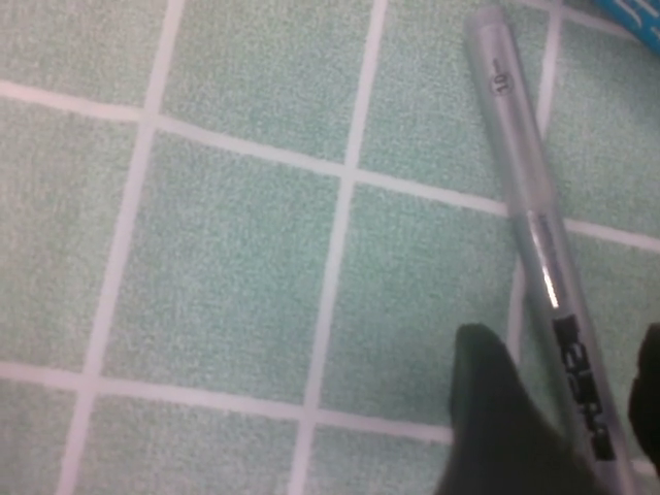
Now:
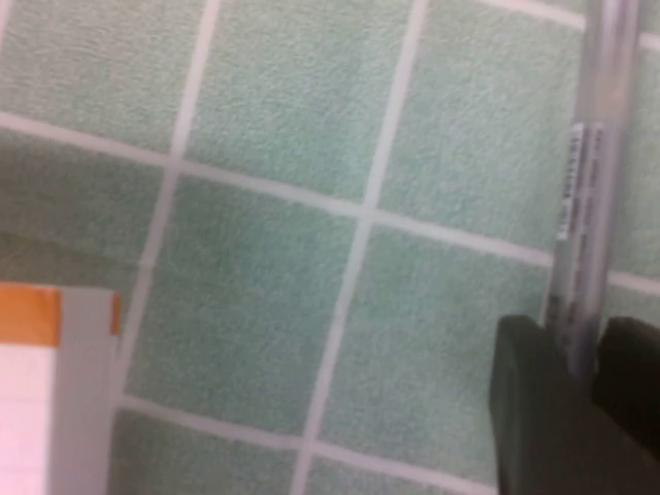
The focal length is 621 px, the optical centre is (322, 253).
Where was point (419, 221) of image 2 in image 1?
[151, 383]
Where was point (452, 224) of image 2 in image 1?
[189, 383]
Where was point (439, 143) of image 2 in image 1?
[171, 296]
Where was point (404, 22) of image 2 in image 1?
[124, 170]
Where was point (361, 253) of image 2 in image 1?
[84, 427]
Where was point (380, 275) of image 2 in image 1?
[108, 451]
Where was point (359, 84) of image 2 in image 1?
[75, 237]
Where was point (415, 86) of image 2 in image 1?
[140, 237]
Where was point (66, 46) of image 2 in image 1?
out of view
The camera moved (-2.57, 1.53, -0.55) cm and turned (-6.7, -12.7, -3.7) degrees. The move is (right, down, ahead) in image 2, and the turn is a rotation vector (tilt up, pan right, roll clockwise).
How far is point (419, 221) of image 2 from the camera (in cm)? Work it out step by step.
In image 1: (151, 383)
Lens distortion: small
Without the rotation = (151, 383) rotated by (6.7, 12.7, 3.7) degrees = (289, 299)
Disparity in x = 289 - 419 = -130 px
Pixels from centre = 289 - 322 = -33 px
Depth = (focal length * move right - pixels from centre * move ahead) / disparity = (621 * (-2.57) - (-33) * (-0.55)) / (-130) = (-1595.97 - 18.15) / (-130) = -1614.12 / (-130) = 12.4 cm
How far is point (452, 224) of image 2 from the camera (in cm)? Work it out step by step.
In image 1: (189, 383)
Lens distortion: small
Without the rotation = (189, 383) rotated by (6.7, 12.7, 3.7) degrees = (324, 302)
Disparity in x = 324 - 452 = -128 px
Pixels from centre = 324 - 322 = 2 px
Depth = (focal length * move right - pixels from centre * move ahead) / disparity = (621 * (-2.57) - 2 * (-0.55)) / (-128) = (-1595.97 - (-1.1)) / (-128) = -1594.87 / (-128) = 12.5 cm
